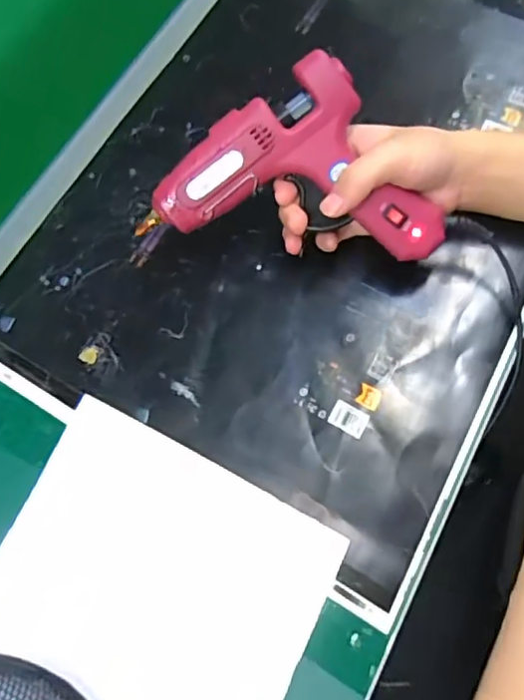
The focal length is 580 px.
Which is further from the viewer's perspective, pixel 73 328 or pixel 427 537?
pixel 73 328

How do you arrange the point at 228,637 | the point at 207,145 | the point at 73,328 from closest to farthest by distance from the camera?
the point at 207,145, the point at 228,637, the point at 73,328

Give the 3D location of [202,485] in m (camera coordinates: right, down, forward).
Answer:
(-0.036, 0.083, 0.405)

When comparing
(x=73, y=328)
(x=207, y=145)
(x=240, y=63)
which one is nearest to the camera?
(x=207, y=145)

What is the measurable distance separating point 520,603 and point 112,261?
13.46 inches

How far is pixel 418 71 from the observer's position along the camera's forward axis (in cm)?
46.9

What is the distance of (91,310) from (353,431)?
208 mm

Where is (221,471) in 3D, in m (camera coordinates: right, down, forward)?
(-0.024, 0.074, 0.404)

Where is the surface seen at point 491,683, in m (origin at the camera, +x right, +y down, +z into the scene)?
(0.107, 0.149, 0.292)

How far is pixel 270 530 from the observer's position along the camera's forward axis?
15.66 inches

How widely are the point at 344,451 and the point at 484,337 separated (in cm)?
12.4

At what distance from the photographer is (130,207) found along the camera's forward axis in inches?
18.18

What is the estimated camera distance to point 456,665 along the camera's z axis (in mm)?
515

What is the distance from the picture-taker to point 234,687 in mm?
385

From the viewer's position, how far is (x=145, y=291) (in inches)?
17.42

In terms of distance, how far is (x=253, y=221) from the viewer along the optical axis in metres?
0.442

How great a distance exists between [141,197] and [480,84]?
29.7cm

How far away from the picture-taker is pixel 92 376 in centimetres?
43.4

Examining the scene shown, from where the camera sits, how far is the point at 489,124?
43.0 cm

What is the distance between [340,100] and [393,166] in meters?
0.052

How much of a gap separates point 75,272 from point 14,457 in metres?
0.133

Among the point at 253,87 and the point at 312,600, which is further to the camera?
the point at 253,87

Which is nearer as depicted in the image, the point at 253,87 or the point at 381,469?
the point at 381,469
